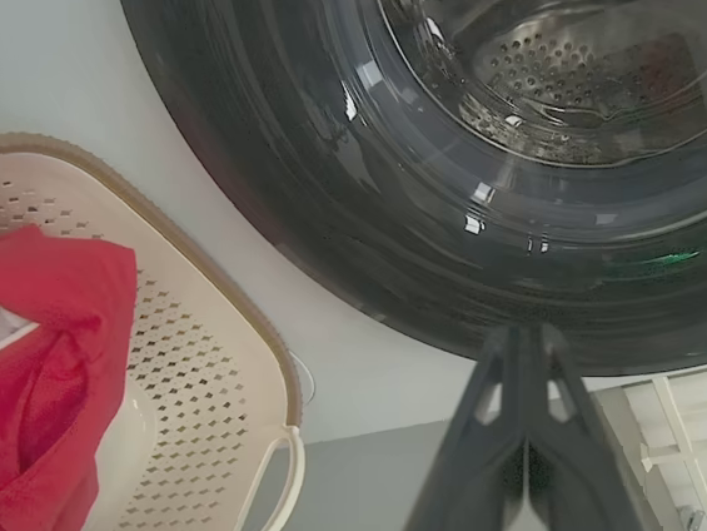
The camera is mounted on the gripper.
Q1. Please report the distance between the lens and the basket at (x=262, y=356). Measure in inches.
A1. 21.8 inches.

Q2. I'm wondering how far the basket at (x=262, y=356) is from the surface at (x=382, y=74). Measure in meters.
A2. 0.262 meters.

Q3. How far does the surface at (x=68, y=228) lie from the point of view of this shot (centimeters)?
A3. 49.9 centimeters.

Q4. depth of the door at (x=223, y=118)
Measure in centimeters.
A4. 40.4 centimeters.

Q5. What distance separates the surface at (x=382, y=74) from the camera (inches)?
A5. 16.4 inches.

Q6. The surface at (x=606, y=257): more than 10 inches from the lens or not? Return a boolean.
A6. True

